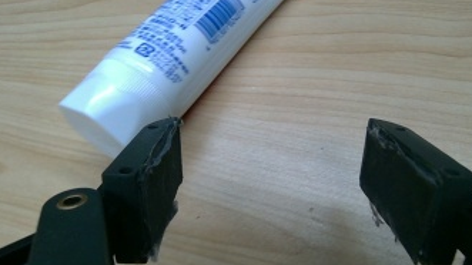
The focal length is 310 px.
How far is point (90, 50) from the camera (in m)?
0.181
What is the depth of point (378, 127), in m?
0.088
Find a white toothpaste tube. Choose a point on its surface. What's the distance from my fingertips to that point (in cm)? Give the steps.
Where the fingertips would meet: at (270, 151), depth: about 11.2 cm
White toothpaste tube: at (153, 74), depth: about 11.8 cm
Ahead = object depth - fingertip depth = 11.8 - 11.2 = 0.6 cm
Right of the fingertips: about -4.4 cm
Down from the fingertips: about -2.9 cm
Distance = sqrt(ahead^2 + right^2 + down^2) = sqrt(0.6^2 + (-4.4)^2 + (-2.9)^2) = 5.3 cm
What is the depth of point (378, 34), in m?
0.166
